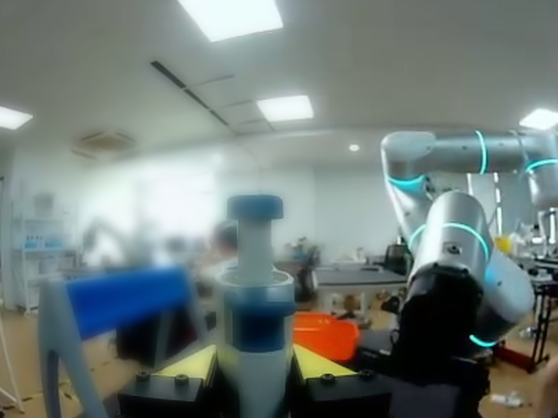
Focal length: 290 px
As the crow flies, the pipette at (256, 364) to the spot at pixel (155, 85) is 3.1 m.
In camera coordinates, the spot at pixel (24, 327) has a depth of 2.4 m.
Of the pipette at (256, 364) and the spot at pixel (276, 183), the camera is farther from the spot at pixel (276, 183).
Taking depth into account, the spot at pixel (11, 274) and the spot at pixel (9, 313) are 0.6 m apart.
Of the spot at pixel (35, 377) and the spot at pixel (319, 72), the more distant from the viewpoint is the spot at pixel (319, 72).
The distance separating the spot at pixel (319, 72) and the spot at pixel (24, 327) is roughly 4.5 m.
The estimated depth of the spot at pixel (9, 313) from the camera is 2.7 m.
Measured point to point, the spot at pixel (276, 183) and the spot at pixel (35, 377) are 4.9 m apart.
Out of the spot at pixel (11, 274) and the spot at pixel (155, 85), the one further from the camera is the spot at pixel (11, 274).
